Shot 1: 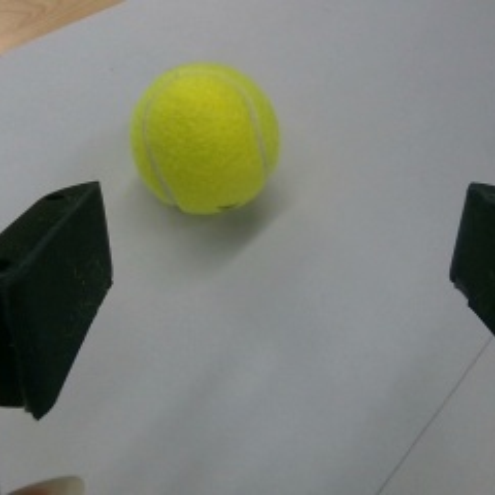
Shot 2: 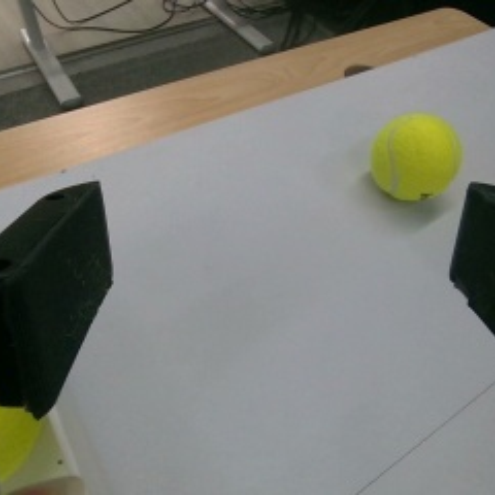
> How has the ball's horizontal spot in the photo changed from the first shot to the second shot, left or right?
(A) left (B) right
(B) right
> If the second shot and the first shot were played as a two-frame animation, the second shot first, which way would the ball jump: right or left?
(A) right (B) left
(B) left
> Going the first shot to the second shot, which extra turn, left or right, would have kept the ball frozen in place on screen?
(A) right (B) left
(A) right
